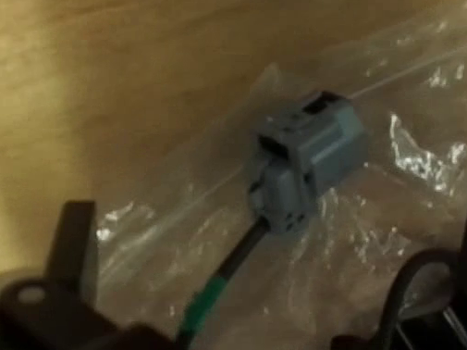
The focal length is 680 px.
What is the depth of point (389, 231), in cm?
20.0
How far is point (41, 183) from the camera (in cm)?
19.2
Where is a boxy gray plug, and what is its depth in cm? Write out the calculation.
Location: (311, 136)
Edge pixels: (251, 206), (349, 103)
Apparent span = sqrt((349 - 251)**2 + (206 - 103)**2) = 142 px
Actual span ~ 3.8 cm
Distance = focal length * actual span / apparent span = 680 * 3.8 / 142 = 18.2 cm
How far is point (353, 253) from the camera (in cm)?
20.2
